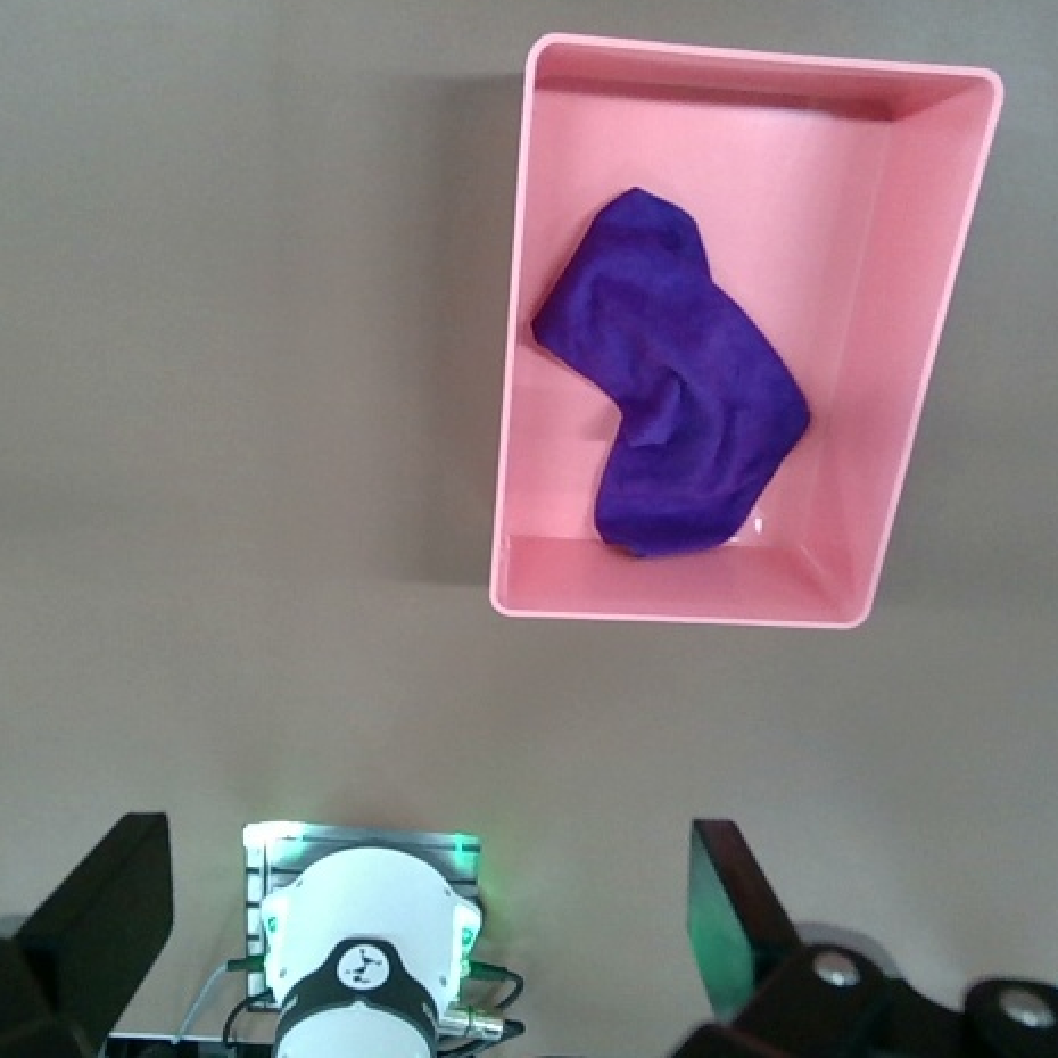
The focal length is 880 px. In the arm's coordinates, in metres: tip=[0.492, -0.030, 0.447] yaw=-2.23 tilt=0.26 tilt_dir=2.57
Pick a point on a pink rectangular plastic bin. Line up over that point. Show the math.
Pink rectangular plastic bin: pixel (913, 374)
Where the gripper would land: (455, 357)
Offset right in the picture ≈ 0.261 m
Offset up in the picture ≈ 0.004 m
Picture right, in the arm's axes = (cos(yaw), sin(yaw)) = (cos(-2.23), sin(-2.23)) = (-0.612, -0.790)
Picture up, in the arm's axes = (-sin(yaw), cos(yaw)) = (0.790, -0.612)
Move = offset right · picture right + offset up · picture up = 0.261 · (-0.612, -0.790) + 0.004 · (0.790, -0.612) = (-0.157, -0.209) m
Target = tip + move = (0.492, -0.030) + (-0.157, -0.209) = (0.335, -0.239) m
Distance to move = √((-0.157)² + (-0.209)²) = 0.261 m
Lined up to begin with (within 0.02 m)? 0.261 ≥ 0.02, so no
